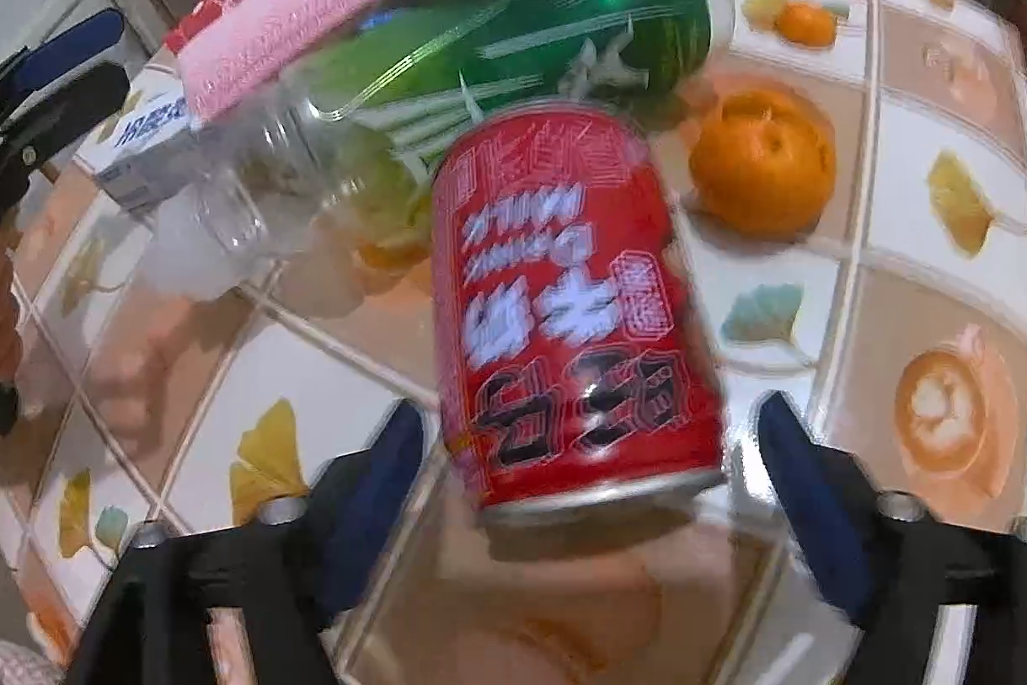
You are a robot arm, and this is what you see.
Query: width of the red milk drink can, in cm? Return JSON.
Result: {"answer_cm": 5.6}
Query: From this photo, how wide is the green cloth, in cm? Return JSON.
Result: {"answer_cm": null}
